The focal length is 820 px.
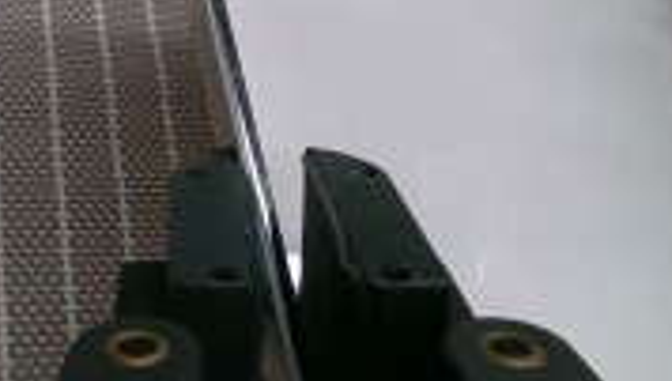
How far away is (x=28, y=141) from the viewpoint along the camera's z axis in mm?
162

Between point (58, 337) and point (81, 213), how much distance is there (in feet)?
0.09

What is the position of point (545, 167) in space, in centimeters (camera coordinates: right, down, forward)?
(3.9, -0.4, 16.4)

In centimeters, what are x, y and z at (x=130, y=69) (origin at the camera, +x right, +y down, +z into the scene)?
(-4.7, -2.8, 18.3)

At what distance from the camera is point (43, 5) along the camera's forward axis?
7.12 inches

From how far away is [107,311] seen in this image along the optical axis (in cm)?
15.2

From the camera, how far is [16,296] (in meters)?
0.15

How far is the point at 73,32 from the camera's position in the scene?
0.594ft

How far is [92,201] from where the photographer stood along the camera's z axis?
162 mm

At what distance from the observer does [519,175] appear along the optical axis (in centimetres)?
15.9

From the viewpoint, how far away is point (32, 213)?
15.5 centimetres

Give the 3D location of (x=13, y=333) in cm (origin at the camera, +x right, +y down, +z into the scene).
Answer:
(-5.9, 2.6, 14.2)

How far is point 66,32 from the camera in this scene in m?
0.18
